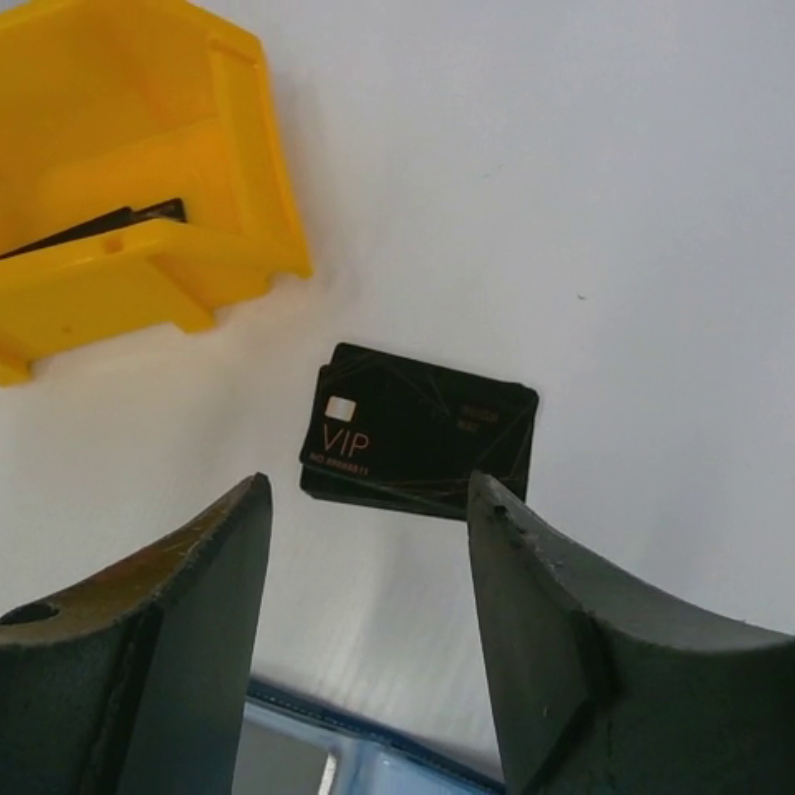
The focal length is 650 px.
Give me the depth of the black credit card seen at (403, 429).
About 0.263 m from the camera.
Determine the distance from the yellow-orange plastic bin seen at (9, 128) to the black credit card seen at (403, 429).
Close to 0.227 m.
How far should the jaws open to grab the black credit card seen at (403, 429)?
Something like 0.060 m.
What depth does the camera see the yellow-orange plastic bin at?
Roughly 0.291 m from the viewpoint.
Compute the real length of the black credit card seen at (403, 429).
Around 0.090 m long.
